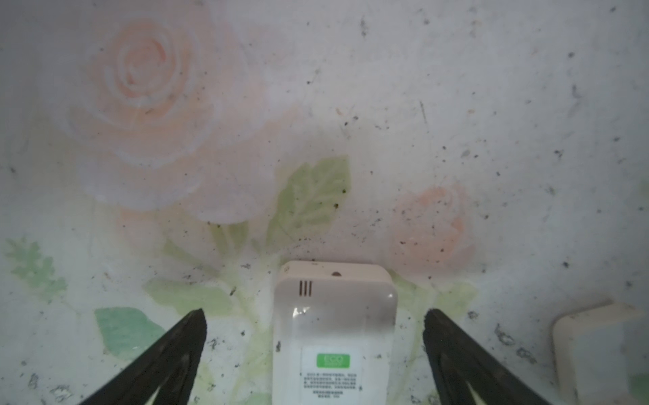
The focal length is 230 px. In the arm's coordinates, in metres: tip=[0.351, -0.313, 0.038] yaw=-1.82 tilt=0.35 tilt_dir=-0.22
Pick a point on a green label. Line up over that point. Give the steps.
Green label: pixel (330, 360)
Spot straight below the gripper: (314, 316)
Offset right in the picture ≈ 0.007 m
Offset up in the picture ≈ -0.022 m
Picture right, in the arm's axes = (cos(yaw), sin(yaw)) = (cos(-1.82), sin(-1.82)) = (-0.247, -0.969)
Picture up, in the arm's axes = (-sin(yaw), cos(yaw)) = (0.969, -0.247)
Move = offset right · picture right + offset up · picture up = 0.007 · (-0.247, -0.969) + (-0.022) · (0.969, -0.247) = (-0.023, -0.001) m
Goal = tip + move = (0.351, -0.313) + (-0.023, -0.001) = (0.328, -0.314) m
Distance to move = √((-0.023)² + (-0.001)²) = 0.023 m
Already lined up (within 0.02 m)? 0.023 ≥ 0.02, so no
